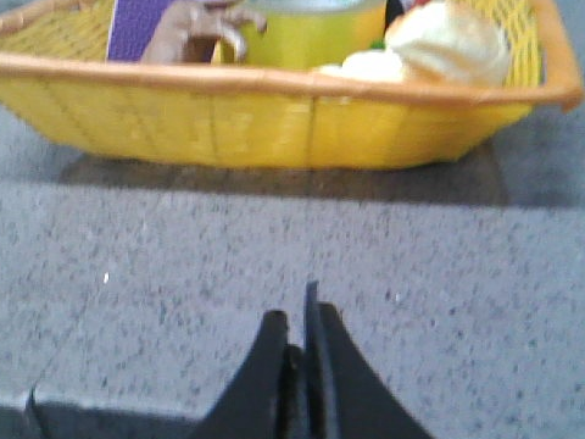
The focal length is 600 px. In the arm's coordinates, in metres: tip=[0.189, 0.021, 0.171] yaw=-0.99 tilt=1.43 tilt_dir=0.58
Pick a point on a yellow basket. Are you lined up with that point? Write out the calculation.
Yellow basket: pixel (34, 57)
Going straight down, the gripper lands: below the picture
Error right in the picture ≈ -0.113 m
Error up in the picture ≈ 0.171 m
Picture right, in the arm's axes = (cos(yaw), sin(yaw)) = (cos(-0.99), sin(-0.99)) = (0.549, -0.836)
Picture up, in the arm's axes = (-sin(yaw), cos(yaw)) = (0.836, 0.549)
Move = error right · picture right + error up · picture up = -0.113 · (0.549, -0.836) + 0.171 · (0.836, 0.549) = (0.081, 0.188) m
Goal = tip + move = (0.189, 0.021) + (0.081, 0.188) = (0.270, 0.209) m
Length of the move = √(0.081² + 0.188²) = 0.205 m
Lined up (within 0.02 m)? 0.205 ≥ 0.02, so no
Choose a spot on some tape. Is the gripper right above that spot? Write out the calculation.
Tape: pixel (322, 20)
Going straight down, the gripper lands: below the picture
Error right in the picture ≈ 0.017 m
Error up in the picture ≈ 0.274 m
Picture right, in the arm's axes = (cos(yaw), sin(yaw)) = (cos(-0.99), sin(-0.99)) = (0.549, -0.836)
Picture up, in the arm's axes = (-sin(yaw), cos(yaw)) = (0.836, 0.549)
Move = error right · picture right + error up · picture up = 0.017 · (0.549, -0.836) + 0.274 · (0.836, 0.549) = (0.238, 0.136) m
Goal = tip + move = (0.189, 0.021) + (0.238, 0.136) = (0.427, 0.157) m
Length of the move = √(0.238² + 0.136²) = 0.274 m
Lined up (within 0.02 m)? 0.274 ≥ 0.02, so no
